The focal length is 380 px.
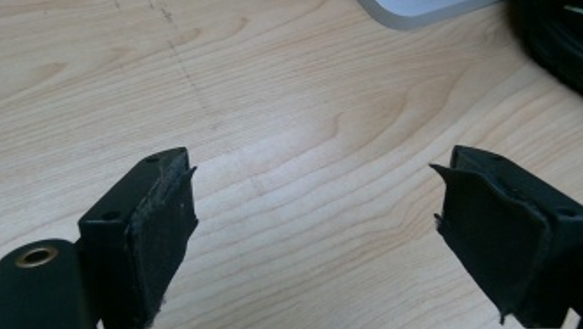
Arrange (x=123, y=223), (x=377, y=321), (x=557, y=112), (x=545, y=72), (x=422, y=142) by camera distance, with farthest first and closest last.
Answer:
(x=545, y=72) > (x=557, y=112) > (x=422, y=142) > (x=377, y=321) > (x=123, y=223)

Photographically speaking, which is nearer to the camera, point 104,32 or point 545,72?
point 104,32

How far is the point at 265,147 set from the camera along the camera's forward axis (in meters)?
0.210

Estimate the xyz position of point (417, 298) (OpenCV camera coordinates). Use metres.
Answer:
(0.060, 0.064, 0.176)

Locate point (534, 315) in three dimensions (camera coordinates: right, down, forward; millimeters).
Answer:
(50, 31, 75)

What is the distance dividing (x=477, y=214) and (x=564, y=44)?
0.241 m

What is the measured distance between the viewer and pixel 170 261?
90 mm

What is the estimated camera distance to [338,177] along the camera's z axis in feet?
0.677

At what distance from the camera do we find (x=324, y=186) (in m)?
0.202

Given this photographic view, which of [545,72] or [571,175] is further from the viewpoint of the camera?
[545,72]

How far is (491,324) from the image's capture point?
174 millimetres

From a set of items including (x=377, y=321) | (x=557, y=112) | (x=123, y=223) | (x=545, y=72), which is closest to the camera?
(x=123, y=223)

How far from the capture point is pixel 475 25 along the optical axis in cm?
29.3

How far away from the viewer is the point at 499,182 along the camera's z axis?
86 millimetres

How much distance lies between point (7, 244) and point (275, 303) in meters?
0.122

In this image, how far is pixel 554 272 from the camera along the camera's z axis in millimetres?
72

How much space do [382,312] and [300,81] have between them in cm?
14.2

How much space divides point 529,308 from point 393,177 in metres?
0.137

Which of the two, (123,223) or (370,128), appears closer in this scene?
(123,223)

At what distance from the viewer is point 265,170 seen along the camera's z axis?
0.665 feet

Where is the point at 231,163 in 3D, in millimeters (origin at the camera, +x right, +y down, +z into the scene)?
(-32, 0, 203)

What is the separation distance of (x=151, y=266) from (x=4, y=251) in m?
0.130

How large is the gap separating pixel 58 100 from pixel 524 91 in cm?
29.3
